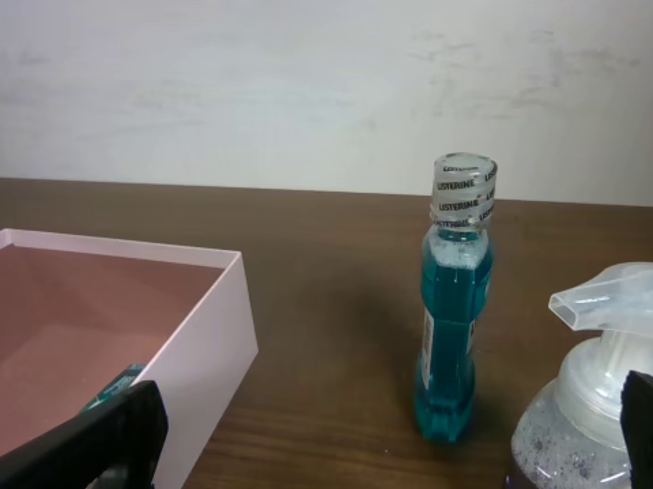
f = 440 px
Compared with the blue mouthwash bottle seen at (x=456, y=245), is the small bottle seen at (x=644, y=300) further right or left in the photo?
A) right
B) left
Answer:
A
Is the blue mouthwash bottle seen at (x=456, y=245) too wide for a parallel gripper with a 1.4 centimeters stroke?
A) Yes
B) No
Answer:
A
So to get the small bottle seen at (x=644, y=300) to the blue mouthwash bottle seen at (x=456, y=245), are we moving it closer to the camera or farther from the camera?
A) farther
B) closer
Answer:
A
